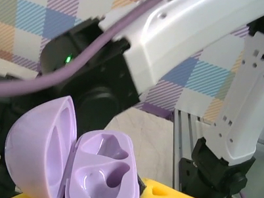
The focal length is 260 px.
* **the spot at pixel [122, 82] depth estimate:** 0.199 m
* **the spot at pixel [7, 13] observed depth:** 0.715 m
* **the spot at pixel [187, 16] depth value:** 0.201 m
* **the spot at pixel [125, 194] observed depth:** 0.066 m
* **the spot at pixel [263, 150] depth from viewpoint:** 0.763 m
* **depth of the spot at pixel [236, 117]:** 0.368 m
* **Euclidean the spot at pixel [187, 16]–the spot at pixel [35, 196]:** 0.177 m
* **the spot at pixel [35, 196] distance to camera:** 0.063 m
